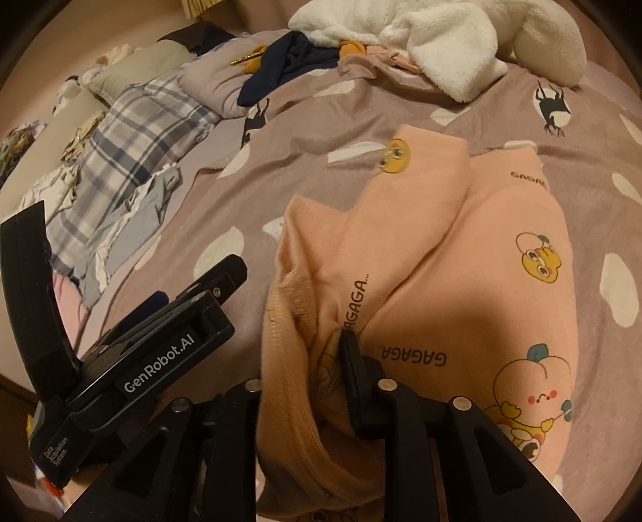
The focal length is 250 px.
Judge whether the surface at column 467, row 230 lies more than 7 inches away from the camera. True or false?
False.
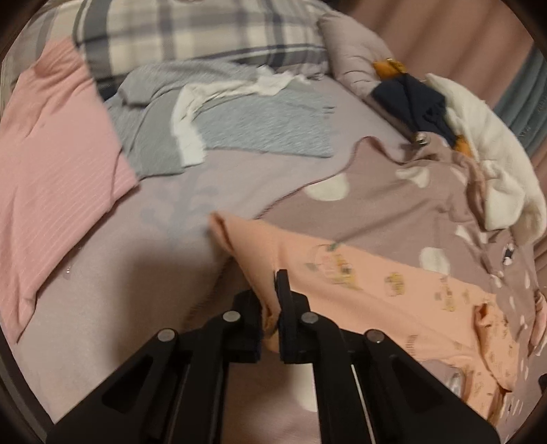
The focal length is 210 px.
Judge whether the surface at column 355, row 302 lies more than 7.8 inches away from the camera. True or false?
False.
